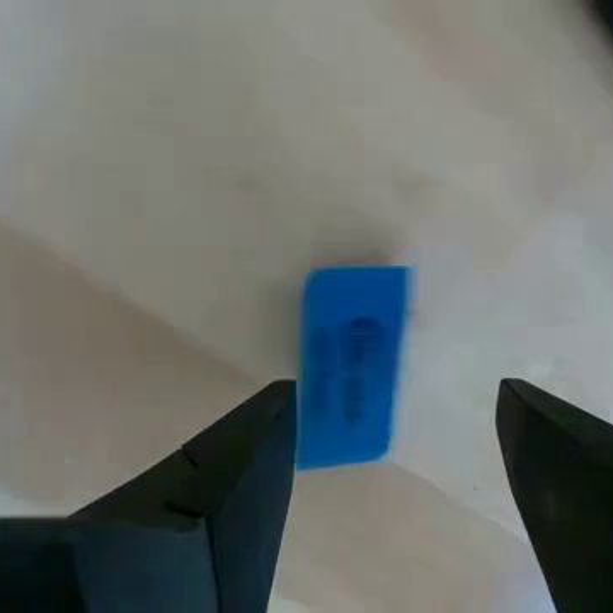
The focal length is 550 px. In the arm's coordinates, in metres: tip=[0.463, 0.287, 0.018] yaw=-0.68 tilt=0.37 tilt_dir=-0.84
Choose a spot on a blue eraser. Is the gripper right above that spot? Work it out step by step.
Blue eraser: at (355, 297)
Where the gripper would land: (374, 385)
Offset right in the image ≈ -0.004 m
Offset up in the image ≈ 0.020 m
Image right, in the arm's axes = (cos(yaw), sin(yaw)) = (cos(-0.68), sin(-0.68)) = (0.778, -0.629)
Image up, in the arm's axes = (-sin(yaw), cos(yaw)) = (0.629, 0.778)
Move = offset right × image right + offset up × image up = -0.004 × (0.778, -0.629) + 0.020 × (0.629, 0.778) = (0.009, 0.018) m
Target = tip + move = (0.463, 0.287) + (0.009, 0.018) = (0.472, 0.305) m
Length of the move = √(0.009² + 0.018²) = 0.02012 m
Lined up (within 0.02 m)? 0.02012 ≥ 0.02, so no
